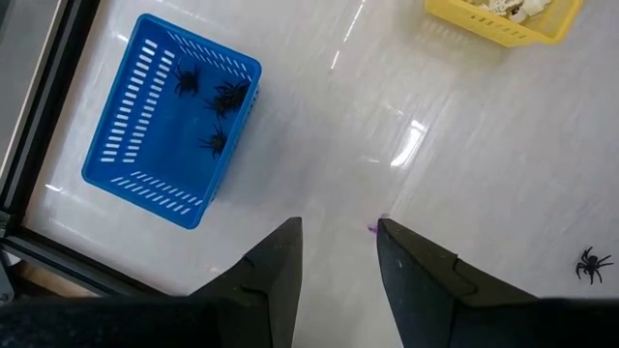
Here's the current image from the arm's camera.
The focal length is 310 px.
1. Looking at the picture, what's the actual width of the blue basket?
I'd put it at 4.5in.
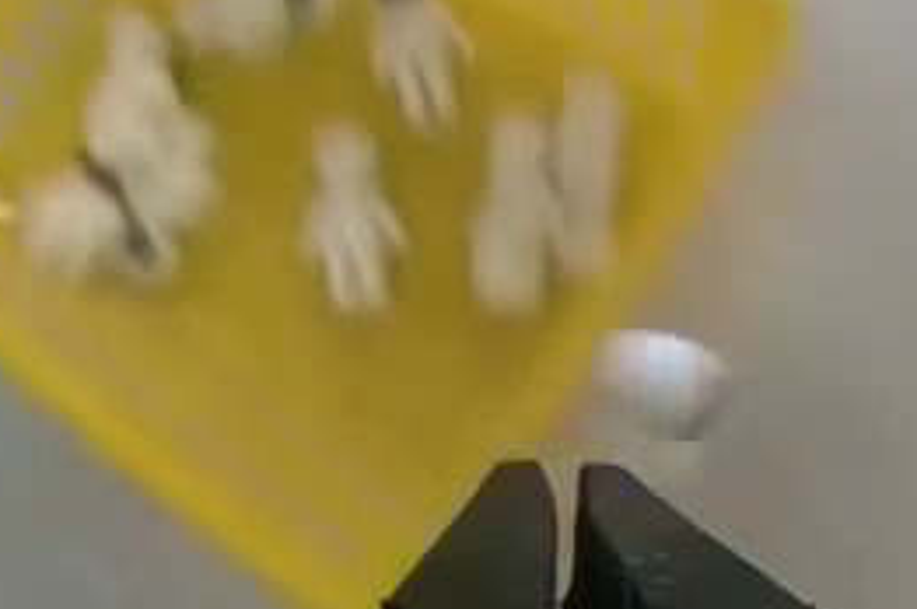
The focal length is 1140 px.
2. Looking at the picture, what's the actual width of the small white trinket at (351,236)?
I'd put it at 0.7in.
